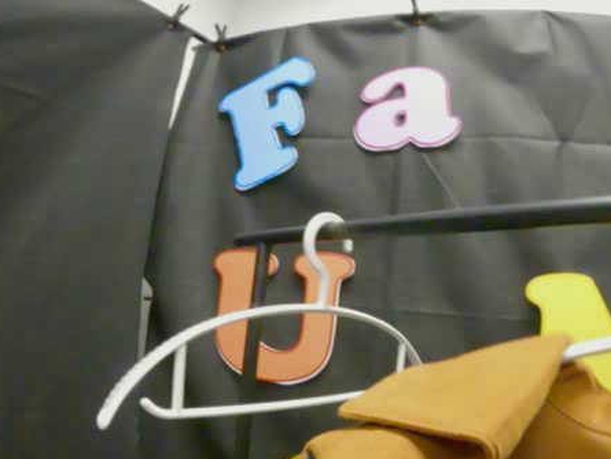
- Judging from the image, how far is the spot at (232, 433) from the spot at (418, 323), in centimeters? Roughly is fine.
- ~46 cm
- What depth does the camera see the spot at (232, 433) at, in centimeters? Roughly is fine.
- ~81 cm
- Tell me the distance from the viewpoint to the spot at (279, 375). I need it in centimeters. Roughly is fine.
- ~80 cm
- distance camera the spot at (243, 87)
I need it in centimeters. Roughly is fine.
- ~103 cm
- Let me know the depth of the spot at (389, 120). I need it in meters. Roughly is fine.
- ~0.86 m
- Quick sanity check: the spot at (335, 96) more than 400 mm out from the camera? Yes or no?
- yes
